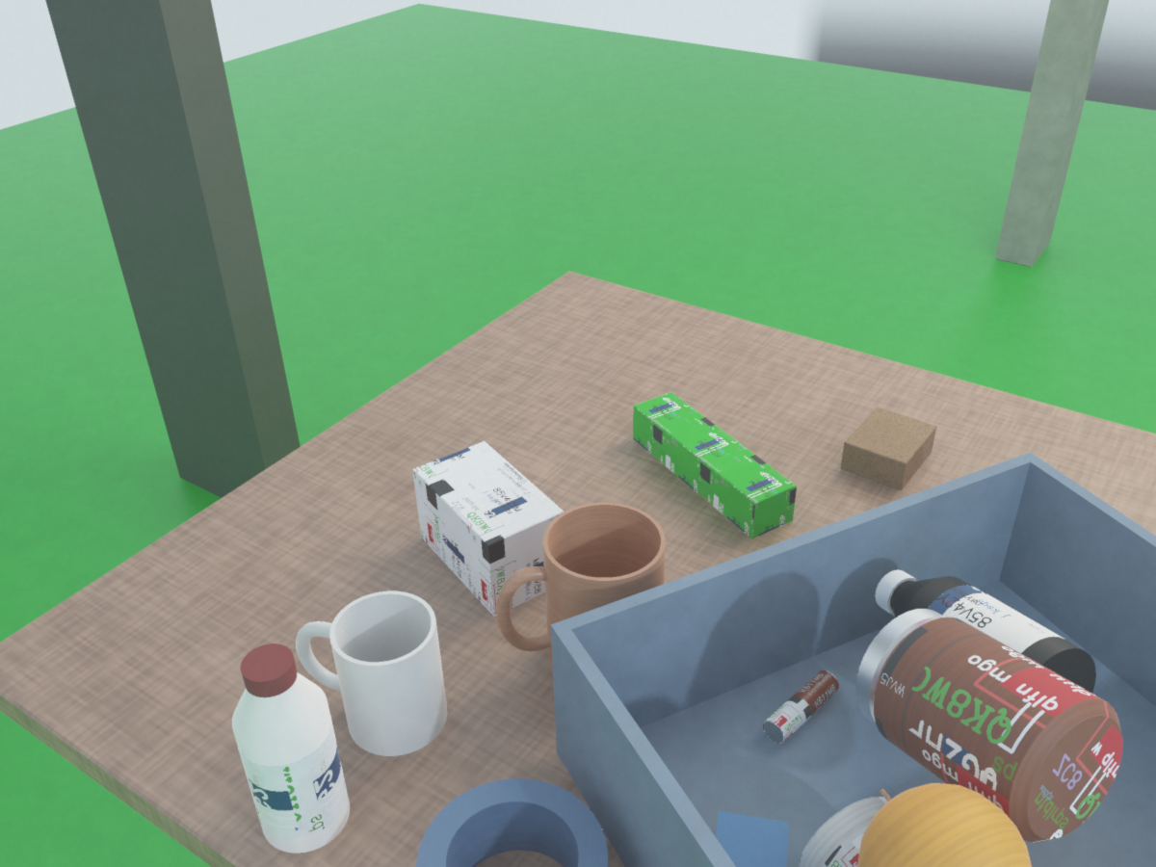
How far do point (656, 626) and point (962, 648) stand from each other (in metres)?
0.198

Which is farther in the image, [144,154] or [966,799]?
[144,154]

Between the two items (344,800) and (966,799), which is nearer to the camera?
(966,799)

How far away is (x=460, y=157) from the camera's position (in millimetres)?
4053

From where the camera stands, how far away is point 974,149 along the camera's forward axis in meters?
4.014

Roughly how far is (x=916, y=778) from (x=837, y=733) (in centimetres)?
5.9

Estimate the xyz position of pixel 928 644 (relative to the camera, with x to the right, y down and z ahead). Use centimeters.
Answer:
(19.2, 11.6, 58.6)

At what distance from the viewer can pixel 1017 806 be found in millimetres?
523

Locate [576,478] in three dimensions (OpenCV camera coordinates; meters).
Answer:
(-0.001, 0.042, 0.995)

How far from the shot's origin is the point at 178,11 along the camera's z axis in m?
1.677

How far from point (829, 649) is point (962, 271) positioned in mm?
2619

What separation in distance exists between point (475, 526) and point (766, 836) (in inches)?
12.50

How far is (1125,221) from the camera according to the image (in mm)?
3440

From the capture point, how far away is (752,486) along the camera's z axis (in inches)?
35.99

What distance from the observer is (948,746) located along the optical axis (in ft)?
1.817

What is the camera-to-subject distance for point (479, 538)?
813mm

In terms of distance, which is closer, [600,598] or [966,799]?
[966,799]
